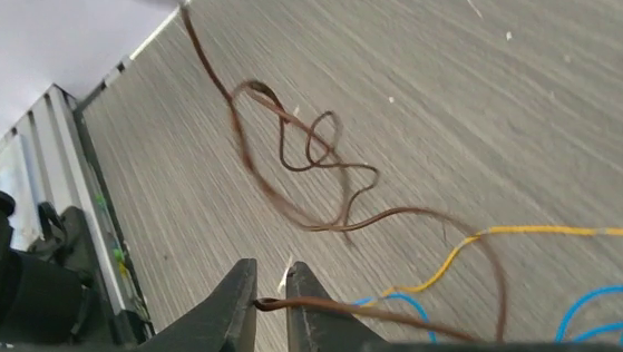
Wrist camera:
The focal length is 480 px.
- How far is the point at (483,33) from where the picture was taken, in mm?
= 298
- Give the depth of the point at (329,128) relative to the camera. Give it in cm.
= 32.2
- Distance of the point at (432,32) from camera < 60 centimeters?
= Yes.
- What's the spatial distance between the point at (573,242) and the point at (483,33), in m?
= 0.138
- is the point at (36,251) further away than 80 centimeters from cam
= No.
